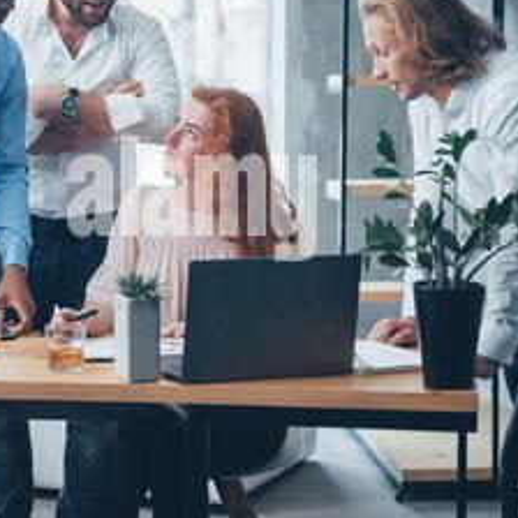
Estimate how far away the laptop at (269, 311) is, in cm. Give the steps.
Endpoints: (185, 322), (357, 315)
Physical span ≈ 26.2 cm
Span in the image = √((357 - 185)² + (322 - 315)²) = 172 px
Focal length ≈ 1310 px
Depth = focal length × physical span / span in the image = 1310 × 26.2 / 172 = 199.5 cm
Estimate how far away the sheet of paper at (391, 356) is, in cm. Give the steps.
Endpoints: (353, 356), (420, 356)
Physical span ≈ 11.2 cm
Span in the image = 420 - 353 = 67 px
Depth = focal length × physical span / span in the image = 1310 × 11.2 / 67 = 219.0 cm
